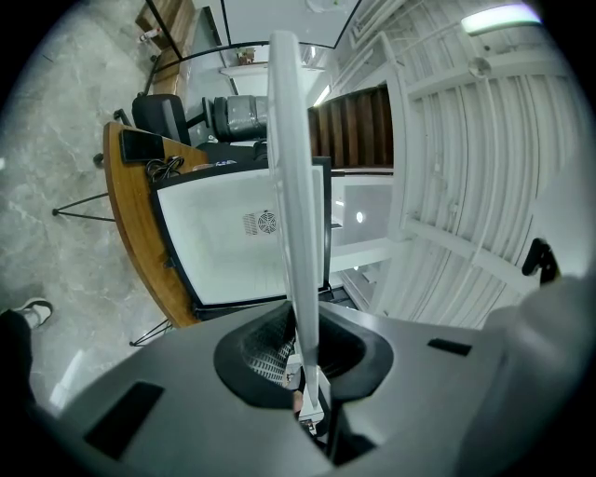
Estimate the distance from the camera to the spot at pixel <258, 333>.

6.7 cm

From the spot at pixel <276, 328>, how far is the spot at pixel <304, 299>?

3.6 cm

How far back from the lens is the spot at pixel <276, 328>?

8.2 cm

